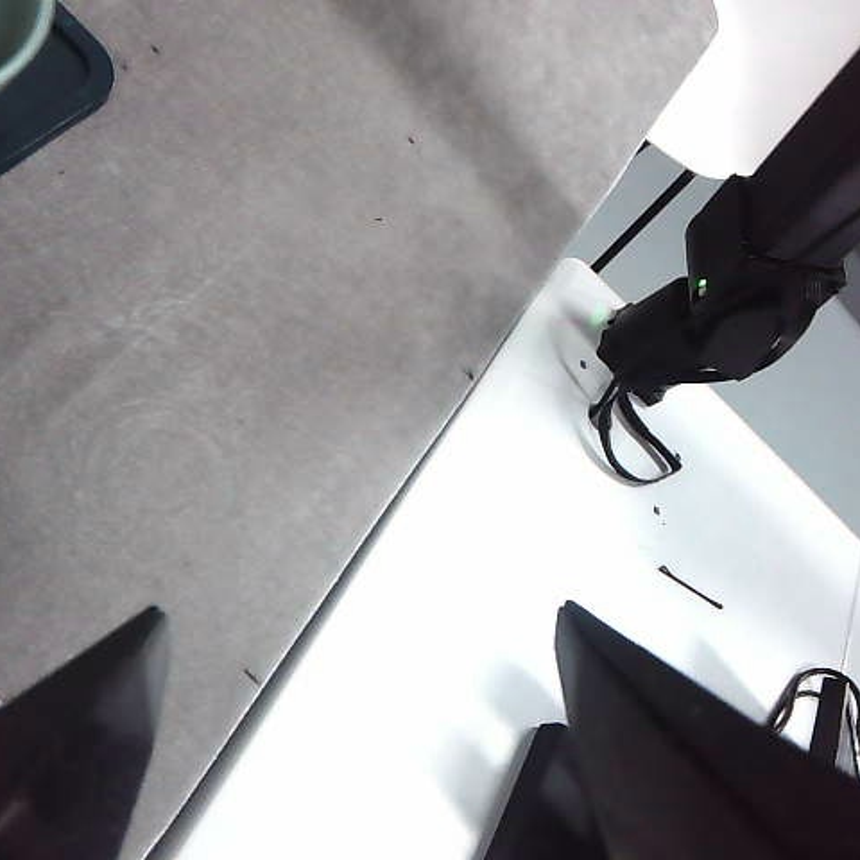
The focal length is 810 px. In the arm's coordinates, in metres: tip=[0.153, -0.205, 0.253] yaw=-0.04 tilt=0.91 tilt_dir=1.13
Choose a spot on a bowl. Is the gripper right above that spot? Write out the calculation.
Bowl: pixel (2, 34)
Where the gripper would land: (87, 753)
Error right in the picture: about -0.083 m
Error up in the picture: about 0.257 m
Picture right, in the arm's axes = (cos(yaw), sin(yaw)) = (cos(-0.04), sin(-0.04)) = (0.999, -0.040)
Picture up, in the arm's axes = (-sin(yaw), cos(yaw)) = (0.040, 0.999)
Move = error right * picture right + error up * picture up = -0.083 * (0.999, -0.040) + 0.257 * (0.040, 0.999) = (-0.073, 0.260) m
New position = tip + move = (0.153, -0.205) + (-0.073, 0.260) = (0.080, 0.055) m
Length of the move = sqrt((-0.073)^2 + 0.260^2) = 0.270 m
Lined up (within 0.02 m)? 0.270 >= 0.02, so no
